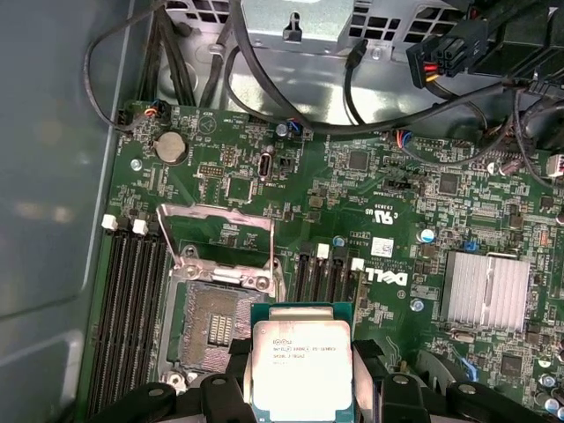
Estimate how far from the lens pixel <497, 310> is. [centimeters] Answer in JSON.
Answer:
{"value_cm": 20.2}
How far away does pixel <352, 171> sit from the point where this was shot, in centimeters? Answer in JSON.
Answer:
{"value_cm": 22.5}
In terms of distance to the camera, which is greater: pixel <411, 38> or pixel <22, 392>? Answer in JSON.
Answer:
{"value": "pixel <411, 38>"}
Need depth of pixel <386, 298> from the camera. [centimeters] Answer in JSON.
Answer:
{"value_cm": 22.0}
